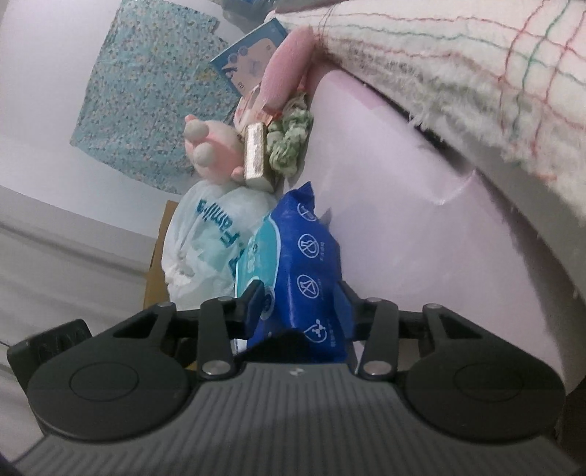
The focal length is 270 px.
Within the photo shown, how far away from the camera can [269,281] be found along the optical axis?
0.14 m

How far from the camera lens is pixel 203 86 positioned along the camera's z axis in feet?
5.15

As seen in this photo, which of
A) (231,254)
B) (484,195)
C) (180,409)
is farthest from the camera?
(231,254)

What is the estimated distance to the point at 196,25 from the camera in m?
1.29

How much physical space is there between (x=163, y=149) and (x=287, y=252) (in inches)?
77.14

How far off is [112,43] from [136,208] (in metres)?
1.25

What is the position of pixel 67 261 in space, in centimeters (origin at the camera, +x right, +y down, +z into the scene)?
(-178.4, 28.1, 151.7)

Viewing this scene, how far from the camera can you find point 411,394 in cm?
4.5

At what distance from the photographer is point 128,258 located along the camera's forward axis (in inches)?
70.66

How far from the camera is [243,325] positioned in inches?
3.71

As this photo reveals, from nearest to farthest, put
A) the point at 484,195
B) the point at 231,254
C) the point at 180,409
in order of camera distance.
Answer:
the point at 180,409, the point at 484,195, the point at 231,254

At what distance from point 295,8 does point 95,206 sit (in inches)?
77.34

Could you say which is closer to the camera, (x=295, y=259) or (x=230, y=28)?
(x=295, y=259)

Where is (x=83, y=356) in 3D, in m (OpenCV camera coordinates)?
(-0.055, 0.033, 0.047)

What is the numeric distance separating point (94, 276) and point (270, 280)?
2155 mm

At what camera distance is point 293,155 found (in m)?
0.27

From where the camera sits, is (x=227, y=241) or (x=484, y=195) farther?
(x=227, y=241)

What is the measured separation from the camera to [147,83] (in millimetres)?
1446

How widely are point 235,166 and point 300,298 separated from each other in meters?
0.21

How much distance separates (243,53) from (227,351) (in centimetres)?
35.6

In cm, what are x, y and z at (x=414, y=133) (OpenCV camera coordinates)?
(7.8, -6.2, 16.3)

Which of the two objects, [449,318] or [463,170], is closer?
[449,318]

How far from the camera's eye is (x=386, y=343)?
0.07 meters
